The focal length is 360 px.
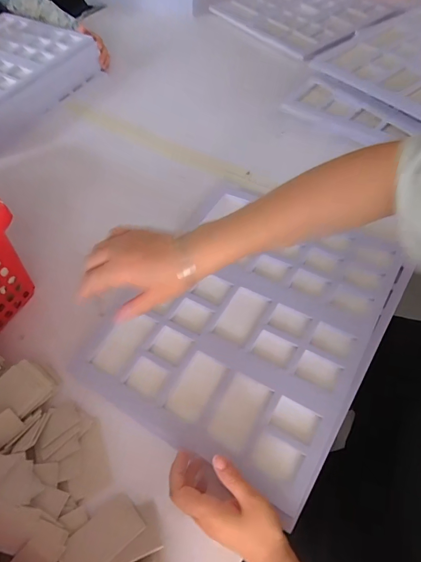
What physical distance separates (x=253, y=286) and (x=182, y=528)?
33.0 centimetres

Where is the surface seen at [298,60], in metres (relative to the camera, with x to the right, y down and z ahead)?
(0.235, -0.572, 0.968)

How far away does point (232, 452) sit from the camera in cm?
42.5

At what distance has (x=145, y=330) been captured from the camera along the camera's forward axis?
53.5cm

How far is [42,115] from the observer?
0.929 metres

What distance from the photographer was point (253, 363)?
1.584ft

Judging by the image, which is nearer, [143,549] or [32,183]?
[143,549]

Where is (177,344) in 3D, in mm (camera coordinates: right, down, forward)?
(-45, 93, 510)

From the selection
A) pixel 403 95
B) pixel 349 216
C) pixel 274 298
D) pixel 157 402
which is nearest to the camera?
pixel 349 216

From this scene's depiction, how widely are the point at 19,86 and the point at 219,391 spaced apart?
842mm

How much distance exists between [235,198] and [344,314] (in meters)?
0.298

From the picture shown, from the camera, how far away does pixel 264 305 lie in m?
0.533

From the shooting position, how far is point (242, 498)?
34.9 centimetres

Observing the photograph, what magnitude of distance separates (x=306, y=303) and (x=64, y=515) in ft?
1.340

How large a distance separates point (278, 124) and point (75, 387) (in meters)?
0.669

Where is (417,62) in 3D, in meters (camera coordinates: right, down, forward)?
(0.403, -0.420, 0.709)

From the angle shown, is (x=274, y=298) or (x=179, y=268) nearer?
(x=179, y=268)

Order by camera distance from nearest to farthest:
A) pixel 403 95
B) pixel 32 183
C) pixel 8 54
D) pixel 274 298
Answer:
pixel 274 298 → pixel 403 95 → pixel 32 183 → pixel 8 54

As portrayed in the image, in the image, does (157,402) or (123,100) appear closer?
(157,402)

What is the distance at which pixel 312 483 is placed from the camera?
39.4 centimetres

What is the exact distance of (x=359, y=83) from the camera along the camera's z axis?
28.11 inches

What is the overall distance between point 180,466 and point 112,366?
7.07 inches

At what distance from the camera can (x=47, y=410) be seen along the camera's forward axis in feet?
1.596
